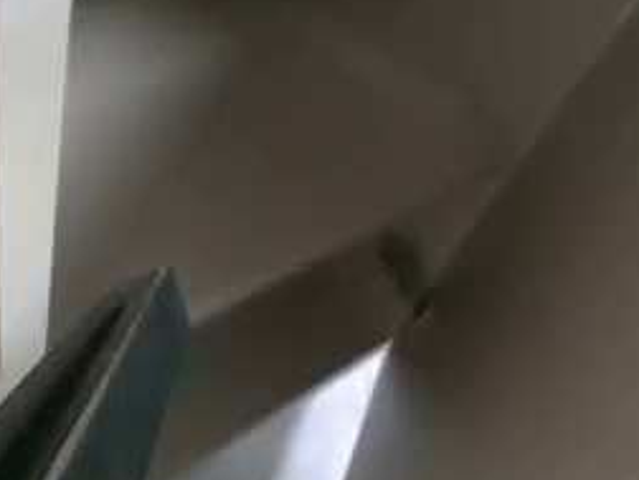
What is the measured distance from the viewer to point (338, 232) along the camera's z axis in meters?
0.498

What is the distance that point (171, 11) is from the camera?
1.798 feet

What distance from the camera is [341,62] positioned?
577mm

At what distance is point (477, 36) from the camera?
57.3cm

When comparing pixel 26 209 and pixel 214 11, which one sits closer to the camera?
pixel 26 209

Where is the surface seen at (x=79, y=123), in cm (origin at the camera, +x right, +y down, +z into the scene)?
(-12.6, -6.1, 47.2)

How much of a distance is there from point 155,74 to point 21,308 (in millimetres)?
255

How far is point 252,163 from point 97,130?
85 millimetres

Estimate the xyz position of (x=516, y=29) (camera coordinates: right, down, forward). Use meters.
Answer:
(0.130, -0.138, 0.547)

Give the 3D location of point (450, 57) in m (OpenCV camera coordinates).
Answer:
(0.094, -0.129, 0.598)

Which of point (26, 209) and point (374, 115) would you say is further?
point (374, 115)

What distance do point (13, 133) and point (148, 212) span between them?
0.788ft

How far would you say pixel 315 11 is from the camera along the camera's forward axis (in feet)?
1.967

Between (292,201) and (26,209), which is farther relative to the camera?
(292,201)

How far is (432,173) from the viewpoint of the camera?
54.5 cm

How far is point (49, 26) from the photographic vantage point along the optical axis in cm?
19.0

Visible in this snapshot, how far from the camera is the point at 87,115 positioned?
1.563 ft

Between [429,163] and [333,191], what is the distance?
79 millimetres

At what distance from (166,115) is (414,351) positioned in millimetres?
317

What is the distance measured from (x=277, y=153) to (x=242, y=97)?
4.4 centimetres

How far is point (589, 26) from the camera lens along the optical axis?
1.662ft
